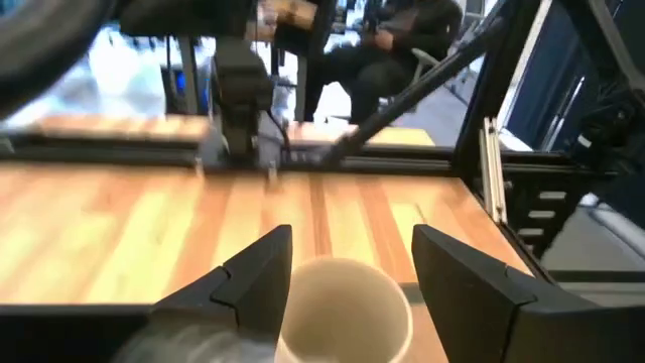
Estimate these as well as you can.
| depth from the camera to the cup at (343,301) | 24.0 centimeters. |
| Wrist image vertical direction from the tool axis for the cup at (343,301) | Down. |
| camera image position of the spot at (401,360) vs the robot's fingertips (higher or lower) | Lower. |
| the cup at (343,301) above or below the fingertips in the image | Below. |
